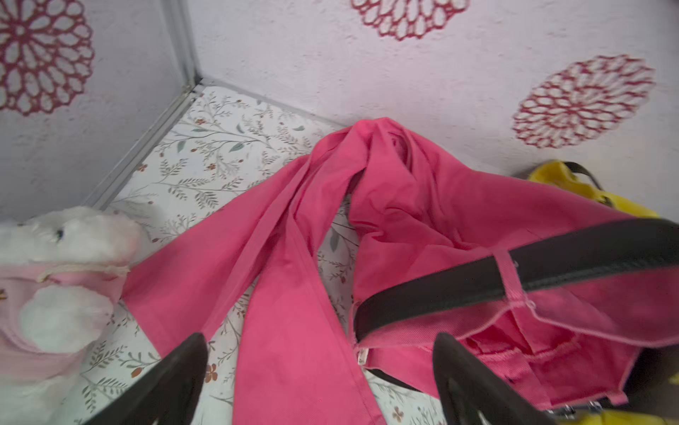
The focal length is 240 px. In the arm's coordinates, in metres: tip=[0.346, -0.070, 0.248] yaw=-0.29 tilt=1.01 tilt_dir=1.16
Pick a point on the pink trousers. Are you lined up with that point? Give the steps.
Pink trousers: at (294, 258)
Spot straight below the gripper: (288, 354)
Offset right in the picture ≈ -0.001 m
Offset up in the picture ≈ 0.103 m
Picture right, in the arm's axes = (cos(yaw), sin(yaw)) = (cos(-0.29), sin(-0.29)) = (0.958, -0.286)
Picture up, in the arm's axes = (-sin(yaw), cos(yaw)) = (0.286, 0.958)
Move = offset right * picture right + offset up * picture up = -0.001 * (0.958, -0.286) + 0.103 * (0.286, 0.958) = (0.028, 0.099) m
Goal = tip + move = (0.346, -0.070) + (0.028, 0.099) = (0.374, 0.029) m
Distance to move = sqrt(0.028^2 + 0.099^2) = 0.103 m
Lined up (within 0.02 m)? 0.103 >= 0.02, so no
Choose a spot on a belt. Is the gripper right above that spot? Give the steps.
Belt: at (477, 283)
Spot straight below the gripper: (288, 354)
Offset right in the picture ≈ 0.118 m
Offset up in the picture ≈ 0.038 m
Picture right, in the arm's axes = (cos(yaw), sin(yaw)) = (cos(-0.29), sin(-0.29)) = (0.958, -0.286)
Picture up, in the arm's axes = (-sin(yaw), cos(yaw)) = (0.286, 0.958)
Move = offset right * picture right + offset up * picture up = 0.118 * (0.958, -0.286) + 0.038 * (0.286, 0.958) = (0.124, 0.003) m
Goal = tip + move = (0.346, -0.070) + (0.124, 0.003) = (0.470, -0.067) m
Distance to move = sqrt(0.124^2 + 0.003^2) = 0.124 m
Lined up (within 0.02 m)? 0.124 >= 0.02, so no
